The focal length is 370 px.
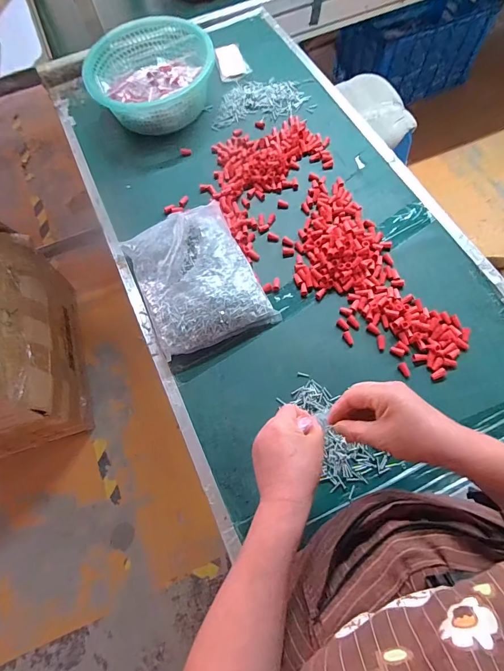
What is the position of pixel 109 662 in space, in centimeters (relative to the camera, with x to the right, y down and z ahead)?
(-42.2, 96.8, 108.5)

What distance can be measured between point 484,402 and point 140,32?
1038 mm

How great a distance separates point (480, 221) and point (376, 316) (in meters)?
1.35

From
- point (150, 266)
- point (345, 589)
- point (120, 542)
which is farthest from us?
point (120, 542)

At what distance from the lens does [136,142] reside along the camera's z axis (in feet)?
2.74

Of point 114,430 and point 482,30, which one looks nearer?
point 114,430

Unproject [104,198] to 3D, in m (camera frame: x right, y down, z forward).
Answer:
(-0.311, -0.290, 0.773)

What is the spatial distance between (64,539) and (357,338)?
1.22 meters

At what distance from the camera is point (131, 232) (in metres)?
0.73

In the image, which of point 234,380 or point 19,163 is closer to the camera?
point 234,380

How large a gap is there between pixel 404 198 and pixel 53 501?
1.41 meters

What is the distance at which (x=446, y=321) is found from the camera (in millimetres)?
614

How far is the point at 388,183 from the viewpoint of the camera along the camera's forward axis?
740 millimetres

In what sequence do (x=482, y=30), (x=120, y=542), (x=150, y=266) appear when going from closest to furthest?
(x=150, y=266) → (x=120, y=542) → (x=482, y=30)

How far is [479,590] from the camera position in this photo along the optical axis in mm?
209

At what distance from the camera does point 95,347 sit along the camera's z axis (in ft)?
4.86

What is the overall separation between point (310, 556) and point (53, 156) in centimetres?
215.6

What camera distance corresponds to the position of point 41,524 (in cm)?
125.1

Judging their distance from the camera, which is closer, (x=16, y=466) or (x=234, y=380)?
(x=234, y=380)

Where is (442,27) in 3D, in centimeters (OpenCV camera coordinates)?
(85.2, -137.7, 163.6)

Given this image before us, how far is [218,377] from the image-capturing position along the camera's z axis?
61.6cm

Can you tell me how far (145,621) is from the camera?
1121 millimetres

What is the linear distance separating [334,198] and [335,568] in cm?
62.4
